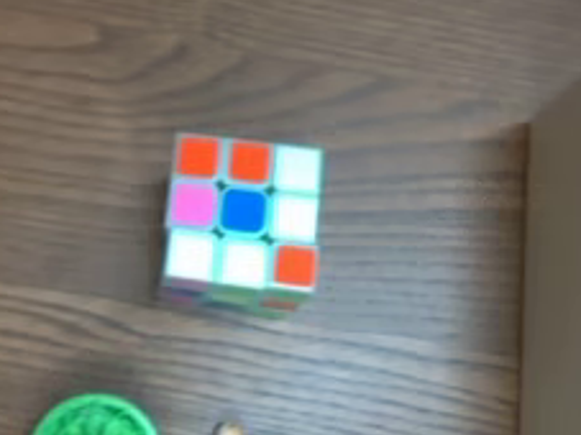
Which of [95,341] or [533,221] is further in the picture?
[533,221]

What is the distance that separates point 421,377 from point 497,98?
13.6 centimetres

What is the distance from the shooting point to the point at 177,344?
1.144ft

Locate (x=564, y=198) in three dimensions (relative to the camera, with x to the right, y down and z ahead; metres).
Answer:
(0.109, -0.007, 0.340)

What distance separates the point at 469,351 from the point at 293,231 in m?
0.110

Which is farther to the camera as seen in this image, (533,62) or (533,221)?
(533,62)

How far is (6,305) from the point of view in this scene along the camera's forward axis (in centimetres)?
34.3

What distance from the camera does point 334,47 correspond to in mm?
394

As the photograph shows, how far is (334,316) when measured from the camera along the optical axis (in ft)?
1.184

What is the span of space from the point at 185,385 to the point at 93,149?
0.363 ft

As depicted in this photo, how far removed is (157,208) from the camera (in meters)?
0.363

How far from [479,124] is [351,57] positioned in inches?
2.62

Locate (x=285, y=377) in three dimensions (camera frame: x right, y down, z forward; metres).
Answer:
(-0.002, 0.069, 0.351)

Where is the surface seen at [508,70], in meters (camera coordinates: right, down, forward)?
(0.102, -0.068, 0.403)

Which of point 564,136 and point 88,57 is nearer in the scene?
point 564,136

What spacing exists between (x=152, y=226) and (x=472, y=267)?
143 mm

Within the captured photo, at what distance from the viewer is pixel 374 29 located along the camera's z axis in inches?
15.72

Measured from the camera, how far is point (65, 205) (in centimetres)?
35.8

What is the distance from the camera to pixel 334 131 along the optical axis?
383 millimetres

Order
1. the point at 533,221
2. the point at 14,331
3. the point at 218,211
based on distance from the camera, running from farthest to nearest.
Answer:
the point at 533,221, the point at 14,331, the point at 218,211

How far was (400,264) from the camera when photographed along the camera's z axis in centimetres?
37.1

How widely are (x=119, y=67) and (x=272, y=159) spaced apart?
10.4cm

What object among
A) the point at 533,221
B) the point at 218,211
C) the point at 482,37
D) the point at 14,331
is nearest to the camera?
the point at 218,211
